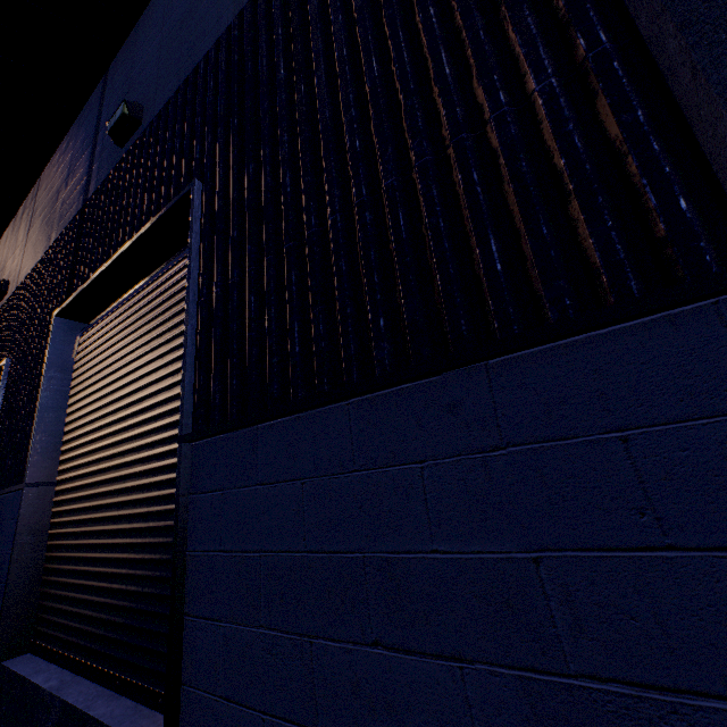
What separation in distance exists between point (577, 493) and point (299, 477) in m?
1.09

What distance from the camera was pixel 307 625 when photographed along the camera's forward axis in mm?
1448

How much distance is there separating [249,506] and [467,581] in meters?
1.09

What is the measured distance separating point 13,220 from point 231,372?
31.6ft

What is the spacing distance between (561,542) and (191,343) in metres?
2.25

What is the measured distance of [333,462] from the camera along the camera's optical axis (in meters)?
1.53

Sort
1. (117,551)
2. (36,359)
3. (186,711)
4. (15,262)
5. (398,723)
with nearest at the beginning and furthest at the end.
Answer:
(398,723)
(186,711)
(117,551)
(36,359)
(15,262)

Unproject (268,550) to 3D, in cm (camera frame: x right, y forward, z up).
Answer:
(-43, 165, -85)

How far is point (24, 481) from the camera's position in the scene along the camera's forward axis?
12.3 ft

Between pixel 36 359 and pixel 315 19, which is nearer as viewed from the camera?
pixel 315 19

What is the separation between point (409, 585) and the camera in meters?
1.24

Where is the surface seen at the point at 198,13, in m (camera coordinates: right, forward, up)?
(-1.66, 3.64, 3.51)

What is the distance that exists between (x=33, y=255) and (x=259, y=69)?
5758 mm

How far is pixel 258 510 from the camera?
5.70 feet

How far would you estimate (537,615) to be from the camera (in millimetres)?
1013

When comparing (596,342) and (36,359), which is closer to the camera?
(596,342)

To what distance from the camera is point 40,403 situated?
399 cm

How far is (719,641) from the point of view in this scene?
809 mm

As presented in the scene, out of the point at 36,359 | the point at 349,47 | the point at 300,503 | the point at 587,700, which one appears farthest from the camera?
the point at 36,359

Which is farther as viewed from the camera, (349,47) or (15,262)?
(15,262)

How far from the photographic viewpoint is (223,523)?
1.87 metres

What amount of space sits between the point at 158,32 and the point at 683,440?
6262 millimetres

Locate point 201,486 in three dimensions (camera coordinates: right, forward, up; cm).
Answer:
(-91, 204, -69)
